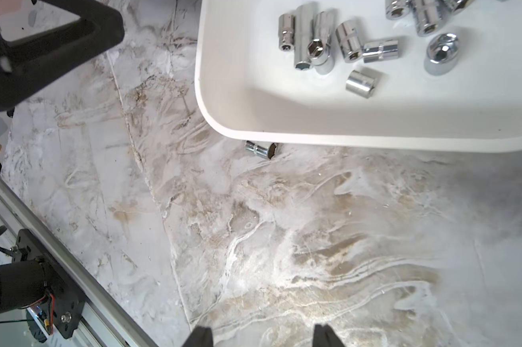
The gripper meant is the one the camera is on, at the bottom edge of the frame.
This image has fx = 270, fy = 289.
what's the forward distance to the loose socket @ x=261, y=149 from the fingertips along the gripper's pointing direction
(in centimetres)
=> 17.5 centimetres
